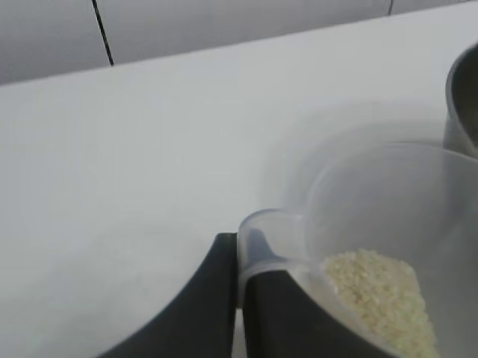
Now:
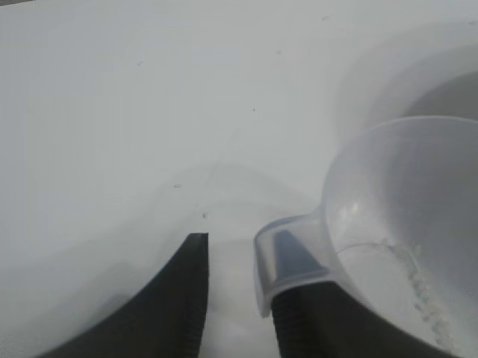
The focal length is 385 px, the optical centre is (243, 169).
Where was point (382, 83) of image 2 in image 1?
[302, 161]
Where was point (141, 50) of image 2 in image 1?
[95, 138]
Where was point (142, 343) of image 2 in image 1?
on the gripper
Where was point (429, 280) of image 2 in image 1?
hidden
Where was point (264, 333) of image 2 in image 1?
out of view
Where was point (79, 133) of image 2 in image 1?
[34, 218]
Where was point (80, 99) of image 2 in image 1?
[36, 186]
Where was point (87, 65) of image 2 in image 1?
[45, 154]
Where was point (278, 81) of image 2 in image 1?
[215, 163]
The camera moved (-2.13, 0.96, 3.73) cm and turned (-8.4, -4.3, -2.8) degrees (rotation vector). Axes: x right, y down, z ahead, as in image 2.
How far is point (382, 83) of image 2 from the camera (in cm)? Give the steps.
Match in image 1: (302, 161)
Lens distortion: small
With the camera's turn undone = (302, 161) rotated by (8.4, 4.3, 2.8) degrees = (335, 107)
Disparity in x = 335 - 382 = -47 px
Pixels from centre = 335 - 243 = 92 px
Depth = (focal length * move right - pixels from centre * move ahead) / disparity = (385 * (-2.13) - 92 * 3.73) / (-47) = (-820.05 - 343.16) / (-47) = -1163.21 / (-47) = 24.7 cm
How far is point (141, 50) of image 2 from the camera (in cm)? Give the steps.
Match in image 1: (95, 138)
Lens distortion: small
With the camera's turn undone = (95, 138) rotated by (8.4, 4.3, 2.8) degrees = (127, 75)
Disparity in y = 75 - 50 = 25 px
Pixels from centre = 75 - 169 = -94 px
Depth = (focal length * move down - pixels from centre * move ahead) / disparity = (385 * 0.96 - (-94) * 3.73) / 25 = (369.6 - (-350.62)) / 25 = 720.22 / 25 = 28.8 cm
